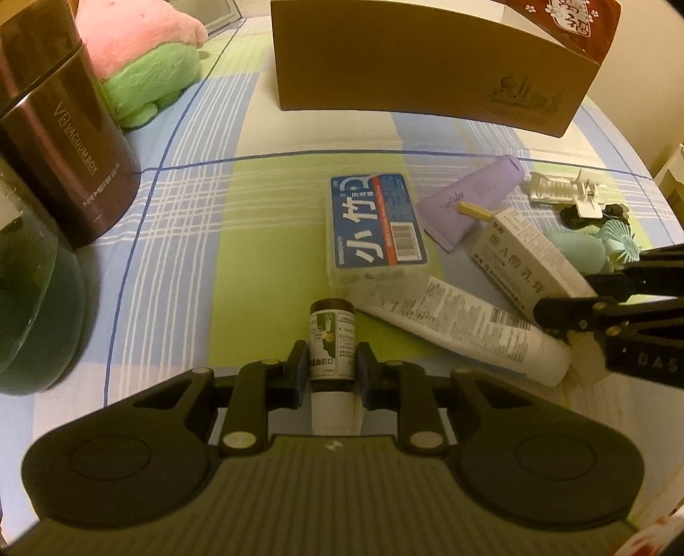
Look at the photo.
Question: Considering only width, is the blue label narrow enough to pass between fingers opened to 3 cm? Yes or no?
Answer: no

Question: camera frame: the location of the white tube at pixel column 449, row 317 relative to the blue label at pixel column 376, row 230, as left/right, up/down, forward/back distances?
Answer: 4.4 cm to the right / 4.9 cm down / 0.0 cm forward

